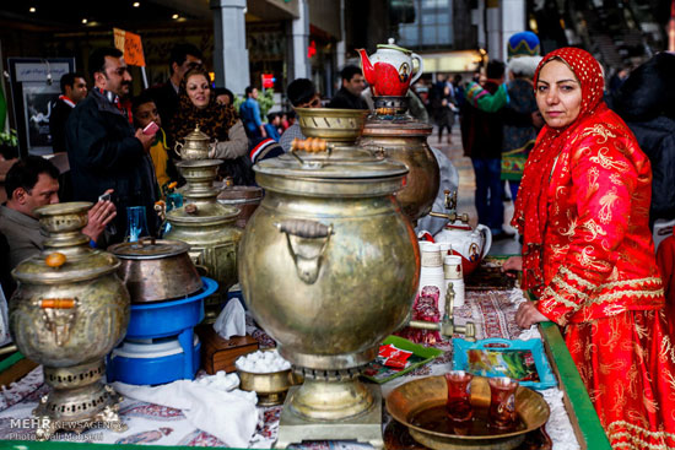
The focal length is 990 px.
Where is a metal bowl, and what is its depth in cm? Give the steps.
Position in the image: (331, 123)
Endpoints: (298, 122), (363, 124)
Apparent span = √((363 − 298)² + (124 − 122)²) = 65 px
Physical span ≈ 15.7 cm
Depth = focal length × physical span / apparent span = 990 × 15.7 / 65 = 239.1 cm
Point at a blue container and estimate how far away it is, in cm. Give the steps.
Position in the image: (168, 314)
Endpoints: (127, 332), (217, 287)
Apparent span = √((217 − 127)² + (332 − 287)²) = 101 px
Physical span ≈ 26.8 cm
Depth = focal length × physical span / apparent span = 990 × 26.8 / 101 = 262.7 cm
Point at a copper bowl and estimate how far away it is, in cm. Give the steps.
Position in the image: (156, 270)
Endpoints: (108, 250), (201, 283)
Apparent span = √((201 − 108)² + (283 − 250)²) = 99 px
Physical span ≈ 26.2 cm
Depth = focal length × physical span / apparent span = 990 × 26.2 / 99 = 262.0 cm
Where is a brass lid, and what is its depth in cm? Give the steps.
Position in the image: (333, 164)
Endpoints: (253, 166), (406, 167)
Apparent span = √((406 − 253)² + (167 − 166)²) = 153 px
Physical span ≈ 35.6 cm
Depth = focal length × physical span / apparent span = 990 × 35.6 / 153 = 230.4 cm
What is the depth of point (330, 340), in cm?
230.8
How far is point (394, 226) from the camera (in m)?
2.33
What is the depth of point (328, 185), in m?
2.26
